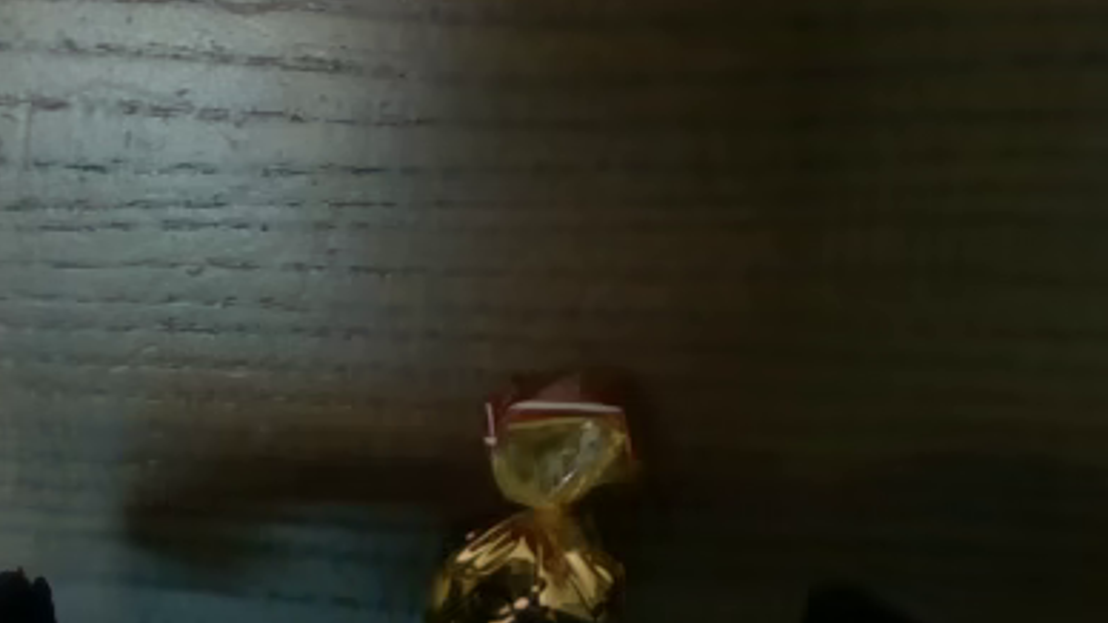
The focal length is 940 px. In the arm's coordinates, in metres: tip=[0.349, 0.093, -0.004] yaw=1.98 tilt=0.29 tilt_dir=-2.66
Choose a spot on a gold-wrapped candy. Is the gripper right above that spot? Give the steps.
Gold-wrapped candy: pixel (529, 584)
Spot straight below the gripper: (440, 584)
Offset right in the picture ≈ 0.009 m
Offset up in the picture ≈ 0.001 m
Picture right, in the arm's axes = (cos(yaw), sin(yaw)) = (cos(1.98), sin(1.98)) = (-0.398, 0.917)
Picture up, in the arm's axes = (-sin(yaw), cos(yaw)) = (-0.917, -0.398)
Move = offset right × picture right + offset up × picture up = 0.009 × (-0.398, 0.917) + 0.001 × (-0.917, -0.398) = (-0.004, 0.008) m
Goal = tip + move = (0.349, 0.093) + (-0.004, 0.008) = (0.345, 0.101) m
Length of the move = √((-0.004)² + 0.008²) = 0.009 m
Lined up (within 0.02 m)? 0.009 < 0.02, so yes
